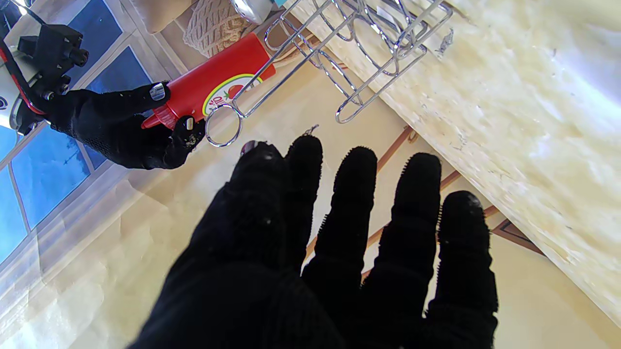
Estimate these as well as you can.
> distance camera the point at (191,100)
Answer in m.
0.275 m from the camera.
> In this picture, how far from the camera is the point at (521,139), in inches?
The depth is 7.9 in.
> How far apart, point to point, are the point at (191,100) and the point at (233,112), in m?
They're about 0.252 m apart.
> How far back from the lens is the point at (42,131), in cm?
Close to 66.3 cm.
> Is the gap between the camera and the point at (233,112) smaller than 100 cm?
yep
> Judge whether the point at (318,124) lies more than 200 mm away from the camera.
yep
